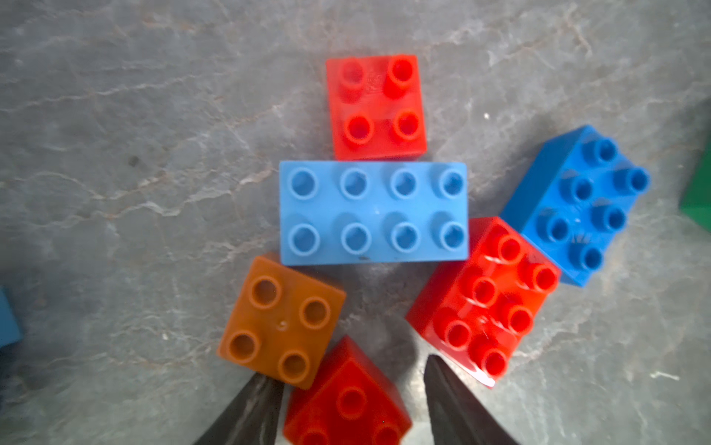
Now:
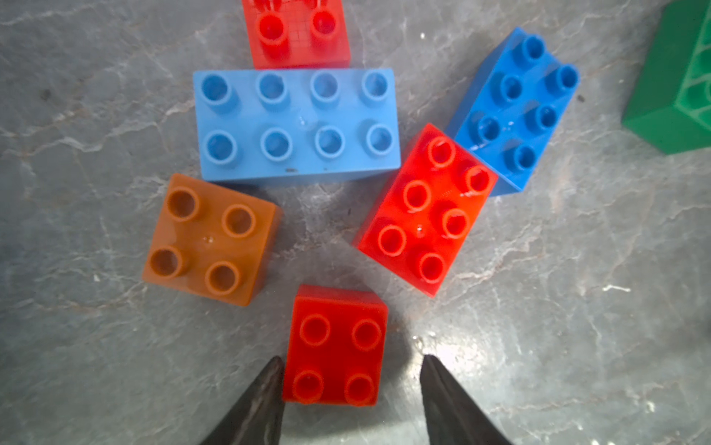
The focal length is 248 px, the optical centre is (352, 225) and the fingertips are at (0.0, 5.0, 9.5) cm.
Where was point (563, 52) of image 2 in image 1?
[623, 136]
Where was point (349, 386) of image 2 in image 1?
out of view
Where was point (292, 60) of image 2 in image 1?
[371, 153]
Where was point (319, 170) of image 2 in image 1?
[390, 258]
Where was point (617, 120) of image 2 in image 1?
[674, 205]
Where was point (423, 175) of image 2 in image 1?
[490, 270]
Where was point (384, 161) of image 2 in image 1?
[454, 255]
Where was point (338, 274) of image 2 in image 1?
[390, 346]
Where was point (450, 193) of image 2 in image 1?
[514, 287]
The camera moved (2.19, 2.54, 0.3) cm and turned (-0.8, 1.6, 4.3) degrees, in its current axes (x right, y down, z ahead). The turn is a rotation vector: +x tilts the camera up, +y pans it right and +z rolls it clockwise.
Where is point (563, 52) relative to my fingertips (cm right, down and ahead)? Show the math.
Match in image 1: (623, 136)
Lens distortion: small, but non-square pixels can throw off triangulation
Depth ≈ 11.5 cm
Right of the camera ≈ 9.8 cm
Down from the camera ≈ -7.5 cm
From the fingertips = (right, down, depth) − fingertips = (9.8, -7.5, 11.5) − (0.0, 5.0, 9.5) = (9.8, -12.5, 2.0) cm
Between the fingers? no
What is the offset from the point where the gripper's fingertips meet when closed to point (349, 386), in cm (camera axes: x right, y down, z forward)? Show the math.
Match in image 1: out of view, so can't triangulate
Depth ≈ 7.8 cm
Right of the camera ≈ -0.1 cm
Down from the camera ≈ 4.8 cm
From the fingertips = (right, down, depth) − fingertips = (-0.1, 4.8, 7.8) − (0.0, 5.0, 9.5) = (-0.1, -0.2, -1.7) cm
Between the fingers? maybe
